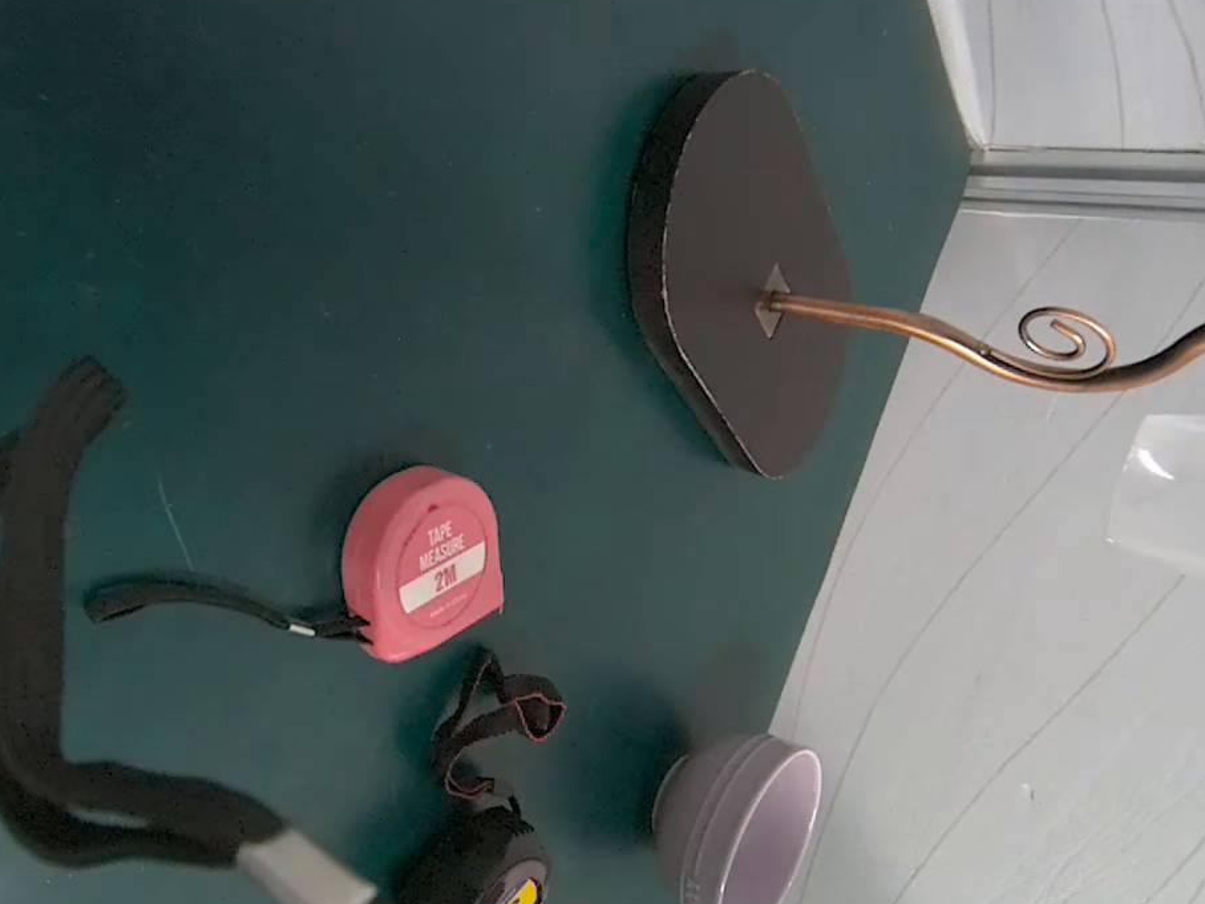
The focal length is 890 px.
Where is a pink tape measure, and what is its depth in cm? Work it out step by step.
Pixel: (421, 566)
Endpoints: (405, 469), (435, 647)
Span in the image = sqrt((435 - 405)^2 + (647 - 469)^2) = 181 px
Physical span: about 5.8 cm
Depth = focal length * physical span / span in the image = 890 * 5.8 / 181 = 28.5 cm
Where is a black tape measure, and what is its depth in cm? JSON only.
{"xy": [488, 895], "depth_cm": 35.3}
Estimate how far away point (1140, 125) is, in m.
0.557
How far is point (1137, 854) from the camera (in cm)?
54.5
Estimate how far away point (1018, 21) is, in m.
0.515
